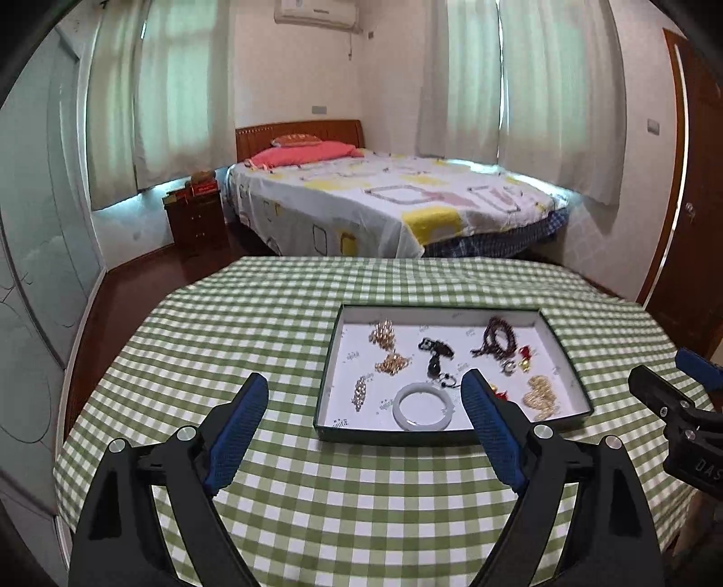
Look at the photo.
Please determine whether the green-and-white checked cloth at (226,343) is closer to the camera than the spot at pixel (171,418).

nope

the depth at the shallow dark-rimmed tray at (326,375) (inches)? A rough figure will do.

About 12in from the camera.

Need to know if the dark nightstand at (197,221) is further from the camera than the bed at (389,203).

yep

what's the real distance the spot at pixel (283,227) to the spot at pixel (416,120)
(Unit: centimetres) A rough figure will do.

My estimate is 172cm.

